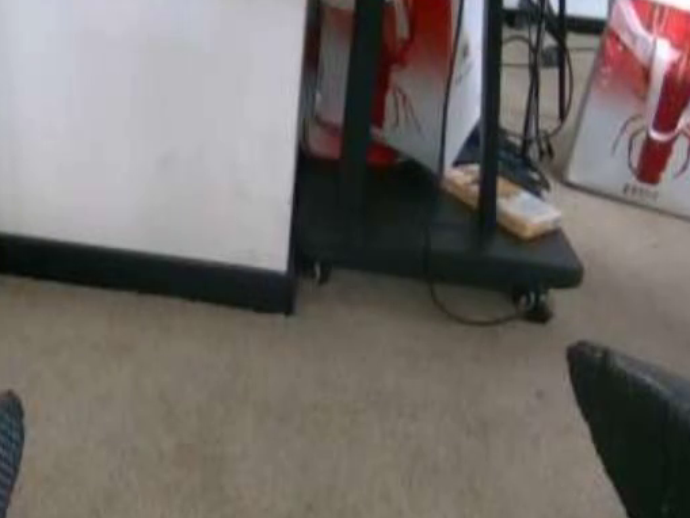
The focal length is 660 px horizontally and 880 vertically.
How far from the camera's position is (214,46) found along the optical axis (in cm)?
79.3

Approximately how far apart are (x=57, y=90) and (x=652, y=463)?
2.701ft

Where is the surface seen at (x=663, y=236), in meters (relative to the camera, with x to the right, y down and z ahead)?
(0.581, -0.025, 1.332)

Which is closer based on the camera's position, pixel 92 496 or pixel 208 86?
pixel 92 496

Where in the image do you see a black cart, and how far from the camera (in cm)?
(427,228), 100.2 cm

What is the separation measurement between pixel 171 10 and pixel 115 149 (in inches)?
6.01

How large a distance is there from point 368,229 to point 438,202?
0.153 meters

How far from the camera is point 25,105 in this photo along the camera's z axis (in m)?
0.799

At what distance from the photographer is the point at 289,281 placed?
894 millimetres

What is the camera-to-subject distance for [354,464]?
0.706 meters

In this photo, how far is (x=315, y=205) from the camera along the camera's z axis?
100.4 cm

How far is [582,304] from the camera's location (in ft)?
3.515

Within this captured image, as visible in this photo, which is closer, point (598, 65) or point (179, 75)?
point (179, 75)

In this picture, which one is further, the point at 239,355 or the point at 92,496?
the point at 239,355

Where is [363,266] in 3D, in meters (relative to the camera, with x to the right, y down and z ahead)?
(0.027, 0.011, 0.975)

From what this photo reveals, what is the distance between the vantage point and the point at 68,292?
86.5 centimetres

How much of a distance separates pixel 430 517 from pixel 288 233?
342 mm

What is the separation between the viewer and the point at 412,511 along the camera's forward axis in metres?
0.668
